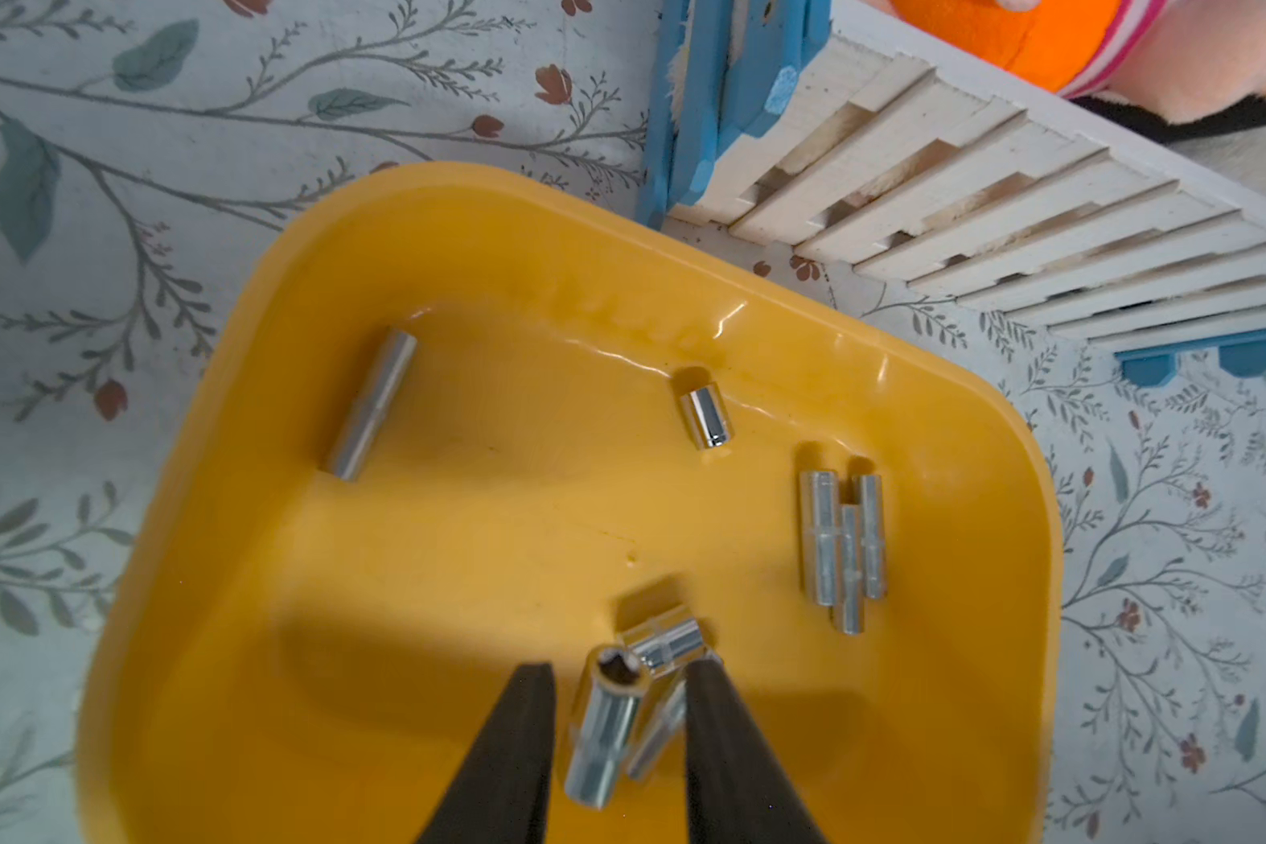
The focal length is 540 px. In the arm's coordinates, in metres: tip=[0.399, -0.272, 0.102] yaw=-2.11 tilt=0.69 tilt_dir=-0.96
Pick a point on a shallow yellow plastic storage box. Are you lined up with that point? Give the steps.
Shallow yellow plastic storage box: pixel (327, 617)
Going straight down, the gripper lands at: (547, 588)
Offset right in the picture ≈ -0.064 m
Offset up in the picture ≈ -0.004 m
Picture right, in the arm's axes = (cos(yaw), sin(yaw)) = (cos(-2.11), sin(-2.11)) = (-0.513, -0.858)
Picture up, in the arm's axes = (-sin(yaw), cos(yaw)) = (0.858, -0.513)
Move = offset right × picture right + offset up × picture up = -0.064 × (-0.513, -0.858) + (-0.004) × (0.858, -0.513) = (0.029, 0.057) m
Target = tip + move = (0.399, -0.272) + (0.029, 0.057) = (0.428, -0.215) m
Distance to move = √(0.029² + 0.057²) = 0.064 m
Lined up (within 0.02 m)? 0.064 ≥ 0.02, so no
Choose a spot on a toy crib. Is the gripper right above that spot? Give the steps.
Toy crib: pixel (1046, 218)
Going straight down, the gripper lands at: (547, 588)
Offset right in the picture ≈ 0.152 m
Offset up in the picture ≈ 0.112 m
Picture right, in the arm's axes = (cos(yaw), sin(yaw)) = (cos(-2.11), sin(-2.11)) = (-0.513, -0.858)
Picture up, in the arm's axes = (-sin(yaw), cos(yaw)) = (0.858, -0.513)
Move = offset right × picture right + offset up × picture up = 0.152 × (-0.513, -0.858) + 0.112 × (0.858, -0.513) = (0.018, -0.188) m
Target = tip + move = (0.399, -0.272) + (0.018, -0.188) = (0.417, -0.460) m
Distance to move = √(0.018² + (-0.188)²) = 0.189 m
Lined up (within 0.02 m)? 0.189 ≥ 0.02, so no
